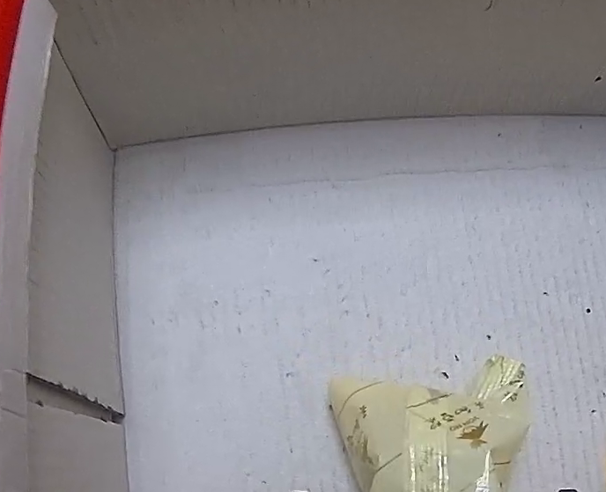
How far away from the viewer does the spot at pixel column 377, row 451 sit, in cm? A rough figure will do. 17 cm
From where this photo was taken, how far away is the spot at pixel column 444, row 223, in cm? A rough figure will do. 23 cm
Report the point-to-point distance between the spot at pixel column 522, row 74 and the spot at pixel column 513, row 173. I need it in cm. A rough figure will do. 4 cm
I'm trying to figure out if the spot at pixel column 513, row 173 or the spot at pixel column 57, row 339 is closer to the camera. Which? the spot at pixel column 57, row 339
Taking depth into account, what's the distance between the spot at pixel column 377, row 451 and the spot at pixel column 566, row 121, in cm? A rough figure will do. 15 cm
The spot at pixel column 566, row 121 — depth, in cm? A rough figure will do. 24 cm
